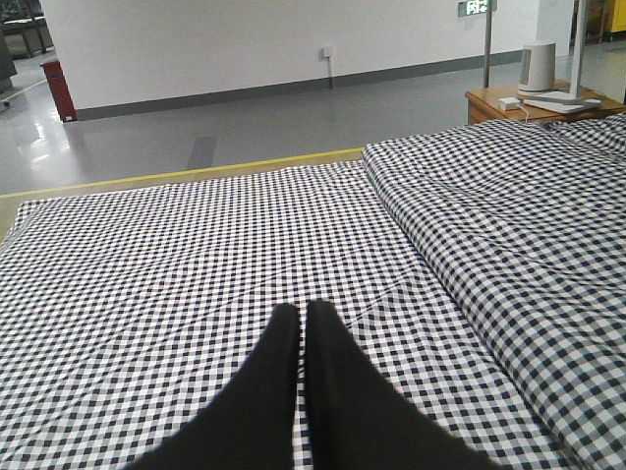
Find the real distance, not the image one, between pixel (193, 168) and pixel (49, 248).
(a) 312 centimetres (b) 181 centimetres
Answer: b
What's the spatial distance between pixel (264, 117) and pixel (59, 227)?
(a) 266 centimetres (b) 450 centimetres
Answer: a
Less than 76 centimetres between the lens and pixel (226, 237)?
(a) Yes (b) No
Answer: b
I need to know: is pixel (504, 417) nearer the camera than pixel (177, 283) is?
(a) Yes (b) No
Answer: a
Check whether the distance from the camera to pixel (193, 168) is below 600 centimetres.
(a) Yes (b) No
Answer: a
